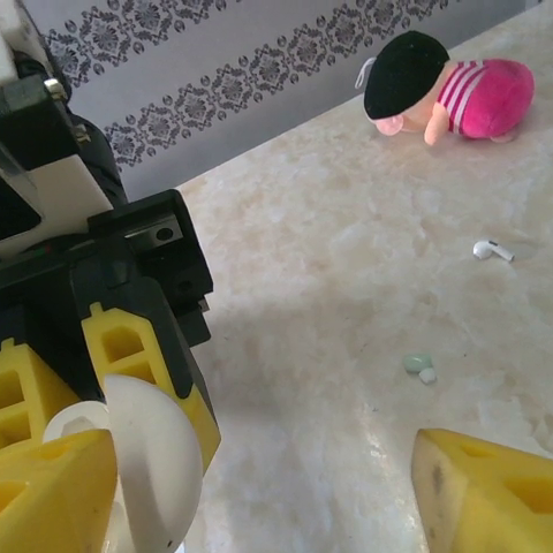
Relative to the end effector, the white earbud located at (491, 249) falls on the right.
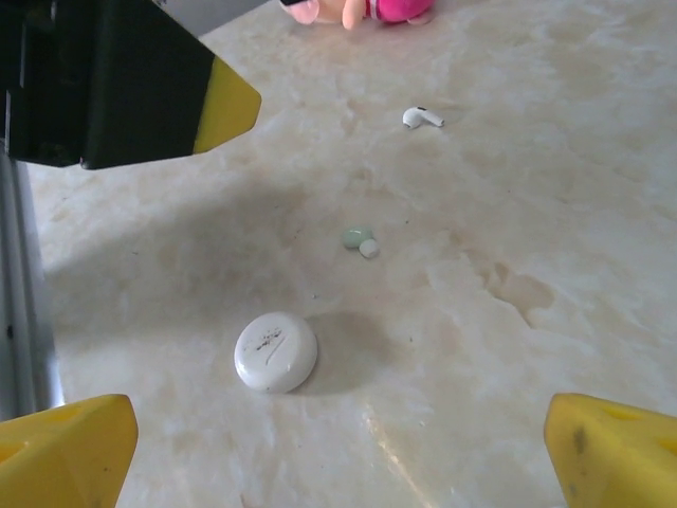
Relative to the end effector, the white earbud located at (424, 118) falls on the right.
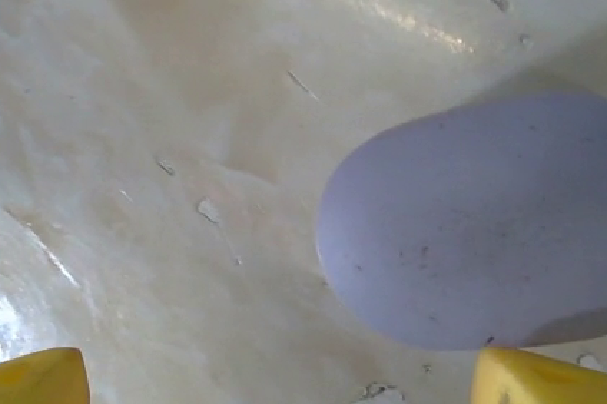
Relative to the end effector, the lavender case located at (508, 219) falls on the right.
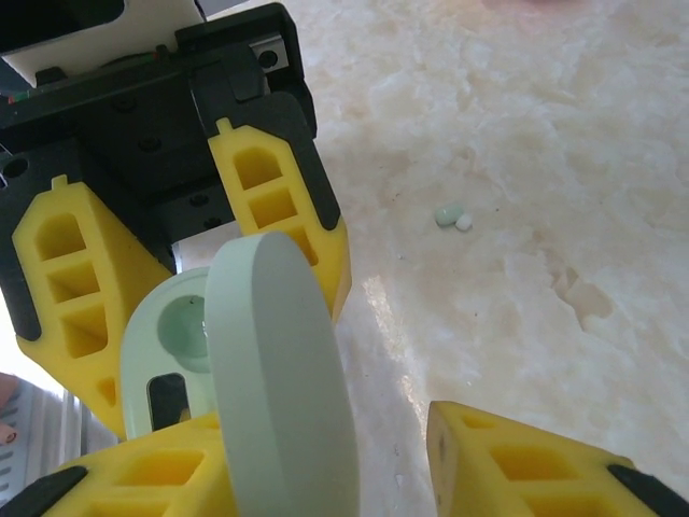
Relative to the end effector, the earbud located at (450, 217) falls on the right.
